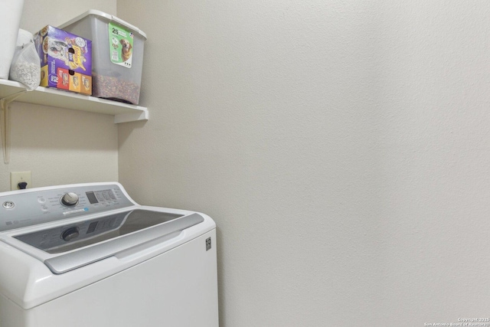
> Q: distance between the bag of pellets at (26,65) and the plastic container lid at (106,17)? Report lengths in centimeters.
Close to 42.5 centimeters.
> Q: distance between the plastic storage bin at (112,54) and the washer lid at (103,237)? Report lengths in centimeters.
Close to 82.6 centimeters.
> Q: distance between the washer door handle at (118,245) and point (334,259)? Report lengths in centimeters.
Close to 75.3 centimeters.
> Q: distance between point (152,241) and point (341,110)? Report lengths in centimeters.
Close to 80.3 centimeters.
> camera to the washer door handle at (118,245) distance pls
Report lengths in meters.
Approximately 0.843 meters.
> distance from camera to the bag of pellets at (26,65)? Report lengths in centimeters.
It's about 98.2 centimeters away.
